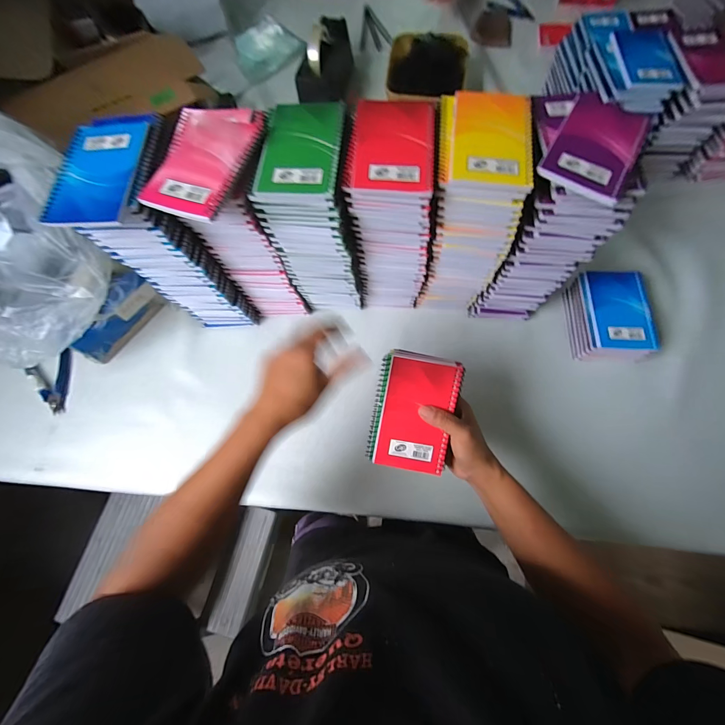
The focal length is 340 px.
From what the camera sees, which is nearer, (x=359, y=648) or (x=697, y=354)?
(x=359, y=648)

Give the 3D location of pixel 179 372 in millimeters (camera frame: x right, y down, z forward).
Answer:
(-309, 16, 568)

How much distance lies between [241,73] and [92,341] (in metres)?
0.829

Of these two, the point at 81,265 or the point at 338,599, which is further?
the point at 81,265

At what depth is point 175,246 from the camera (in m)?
0.396

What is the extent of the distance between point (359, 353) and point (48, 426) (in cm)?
53.7

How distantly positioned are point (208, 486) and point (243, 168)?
319mm

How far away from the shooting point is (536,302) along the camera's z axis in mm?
525

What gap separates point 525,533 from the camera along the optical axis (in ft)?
1.139

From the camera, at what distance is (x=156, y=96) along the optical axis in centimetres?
65.4

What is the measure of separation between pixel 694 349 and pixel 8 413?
1101 millimetres

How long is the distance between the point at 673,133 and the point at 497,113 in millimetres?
450

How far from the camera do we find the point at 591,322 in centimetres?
50.6

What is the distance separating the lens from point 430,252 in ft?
1.418

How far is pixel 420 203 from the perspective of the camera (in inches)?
13.63

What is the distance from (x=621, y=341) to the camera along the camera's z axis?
49.2cm

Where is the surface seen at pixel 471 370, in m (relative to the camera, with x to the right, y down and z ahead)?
(0.181, 0.014, 0.557)

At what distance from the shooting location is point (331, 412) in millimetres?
545

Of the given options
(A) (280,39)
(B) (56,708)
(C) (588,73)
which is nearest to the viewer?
(B) (56,708)

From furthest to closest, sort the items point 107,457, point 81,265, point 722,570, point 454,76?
1. point 722,570
2. point 454,76
3. point 107,457
4. point 81,265

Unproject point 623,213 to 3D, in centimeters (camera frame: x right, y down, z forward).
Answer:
(28.4, -16.2, 36.6)

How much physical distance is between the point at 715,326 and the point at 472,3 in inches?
36.40
